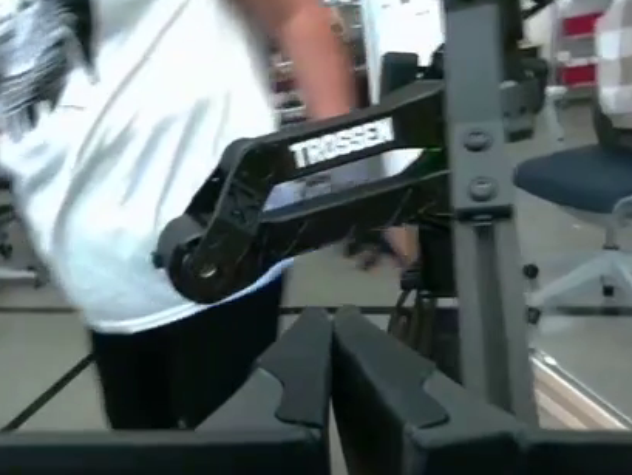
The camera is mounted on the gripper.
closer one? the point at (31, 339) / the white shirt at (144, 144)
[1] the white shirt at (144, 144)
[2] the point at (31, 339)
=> 1
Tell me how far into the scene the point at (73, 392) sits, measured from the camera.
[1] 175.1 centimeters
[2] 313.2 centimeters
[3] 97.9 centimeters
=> 1
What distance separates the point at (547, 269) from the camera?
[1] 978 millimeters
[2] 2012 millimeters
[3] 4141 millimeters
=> 2
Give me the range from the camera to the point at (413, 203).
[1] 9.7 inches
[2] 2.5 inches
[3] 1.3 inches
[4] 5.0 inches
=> 1
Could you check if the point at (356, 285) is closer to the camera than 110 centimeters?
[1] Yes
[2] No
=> 2
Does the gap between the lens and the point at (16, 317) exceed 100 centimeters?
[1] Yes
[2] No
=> 1
